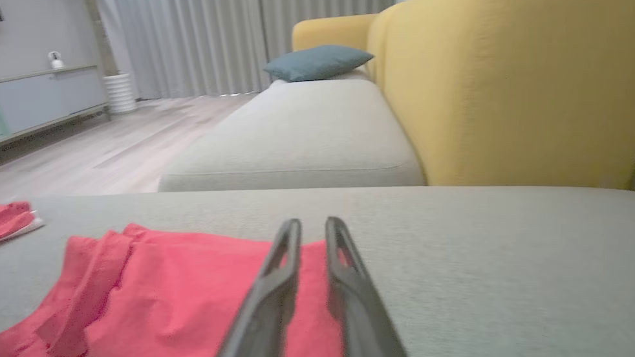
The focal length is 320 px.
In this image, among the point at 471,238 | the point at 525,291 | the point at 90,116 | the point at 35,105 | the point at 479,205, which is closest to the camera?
the point at 525,291

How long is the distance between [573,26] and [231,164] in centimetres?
58.6

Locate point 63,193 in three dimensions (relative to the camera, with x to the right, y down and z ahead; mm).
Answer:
(-1195, 66, 1443)

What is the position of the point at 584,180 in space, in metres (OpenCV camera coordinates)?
(0.431, 0.004, 0.514)

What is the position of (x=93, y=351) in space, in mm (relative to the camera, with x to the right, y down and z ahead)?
(-130, 100, 171)

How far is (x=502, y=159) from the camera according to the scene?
0.52 m

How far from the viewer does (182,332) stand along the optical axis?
0.584 ft

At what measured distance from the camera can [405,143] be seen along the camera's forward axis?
72.4cm

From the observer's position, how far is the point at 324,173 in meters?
0.61

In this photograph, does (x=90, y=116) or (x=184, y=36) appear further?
(x=184, y=36)

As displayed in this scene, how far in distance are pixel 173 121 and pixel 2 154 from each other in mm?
1189

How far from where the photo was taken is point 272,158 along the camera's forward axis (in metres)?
0.65

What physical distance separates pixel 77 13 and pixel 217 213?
370.8 cm

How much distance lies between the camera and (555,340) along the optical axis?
196 mm

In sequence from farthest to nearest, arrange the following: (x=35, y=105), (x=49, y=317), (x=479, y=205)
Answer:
(x=35, y=105)
(x=479, y=205)
(x=49, y=317)

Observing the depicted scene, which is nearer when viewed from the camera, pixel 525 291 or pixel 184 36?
pixel 525 291

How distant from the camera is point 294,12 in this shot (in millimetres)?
3477

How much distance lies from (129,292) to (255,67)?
3.78 metres

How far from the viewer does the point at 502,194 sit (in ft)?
1.32

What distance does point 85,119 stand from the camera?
307.7 cm

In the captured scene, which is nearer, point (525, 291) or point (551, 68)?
point (525, 291)

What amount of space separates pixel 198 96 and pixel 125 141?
181.7 cm

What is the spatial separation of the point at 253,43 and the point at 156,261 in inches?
147.73
